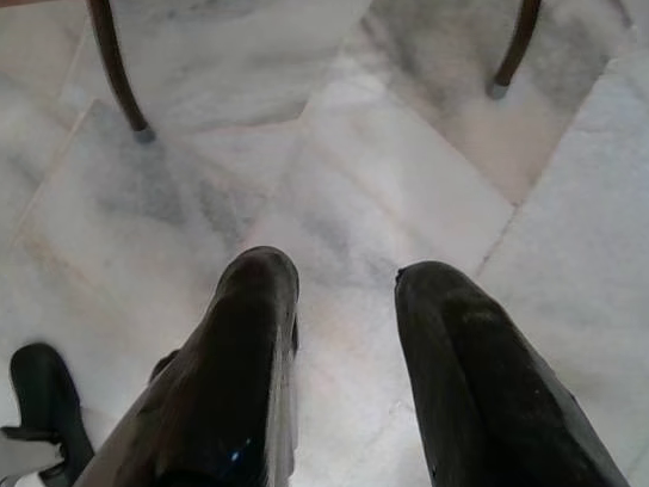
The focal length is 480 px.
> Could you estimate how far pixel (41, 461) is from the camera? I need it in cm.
55.8 cm.
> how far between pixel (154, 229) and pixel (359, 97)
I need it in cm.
32.6 cm.
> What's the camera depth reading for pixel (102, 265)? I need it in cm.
62.3 cm.
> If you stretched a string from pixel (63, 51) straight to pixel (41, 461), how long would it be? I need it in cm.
52.2 cm.
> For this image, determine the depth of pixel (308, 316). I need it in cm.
63.7 cm.
